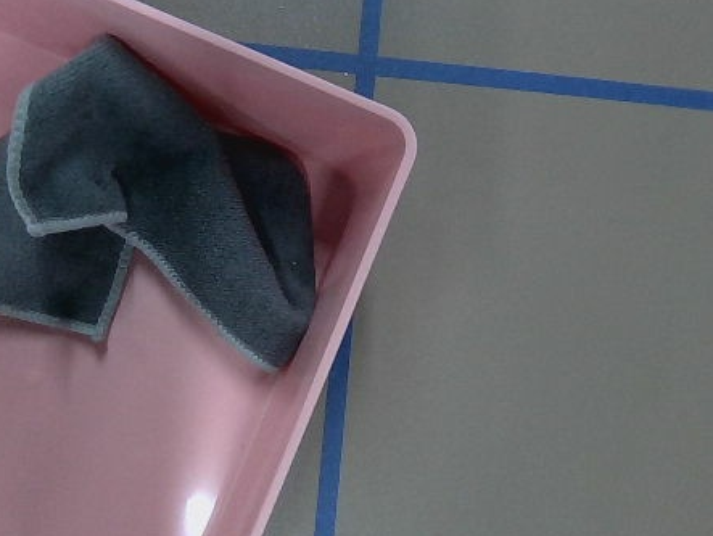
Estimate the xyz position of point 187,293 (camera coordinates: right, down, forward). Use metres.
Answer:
(-0.080, 0.012, 0.348)

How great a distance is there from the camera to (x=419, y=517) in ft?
1.228

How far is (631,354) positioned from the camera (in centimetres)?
39.0

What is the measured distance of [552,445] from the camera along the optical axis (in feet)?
1.258

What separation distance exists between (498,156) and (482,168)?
0.010 metres

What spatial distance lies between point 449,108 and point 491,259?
0.265 feet

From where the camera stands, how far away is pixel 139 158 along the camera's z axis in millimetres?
336

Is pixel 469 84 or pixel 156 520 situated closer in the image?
pixel 156 520

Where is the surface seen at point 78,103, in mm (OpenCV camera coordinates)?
(-112, -66, 294)

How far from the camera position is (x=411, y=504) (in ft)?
1.228

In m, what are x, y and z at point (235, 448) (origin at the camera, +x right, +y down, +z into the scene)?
(-0.060, 0.089, 0.364)

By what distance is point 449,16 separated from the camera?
1.274 feet

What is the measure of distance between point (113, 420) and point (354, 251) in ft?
0.501

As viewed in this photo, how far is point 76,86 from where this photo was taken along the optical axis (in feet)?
0.941

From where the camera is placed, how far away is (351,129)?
30.8 cm

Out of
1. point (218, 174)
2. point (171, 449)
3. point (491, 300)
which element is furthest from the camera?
point (491, 300)

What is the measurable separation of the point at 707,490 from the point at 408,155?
9.83 inches

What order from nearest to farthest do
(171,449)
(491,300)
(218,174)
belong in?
(218,174), (171,449), (491,300)

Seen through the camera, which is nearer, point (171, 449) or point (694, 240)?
point (171, 449)

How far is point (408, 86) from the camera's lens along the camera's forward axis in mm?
385

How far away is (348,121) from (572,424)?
0.647 ft

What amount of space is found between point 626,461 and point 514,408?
64 millimetres

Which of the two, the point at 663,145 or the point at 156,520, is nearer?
the point at 156,520
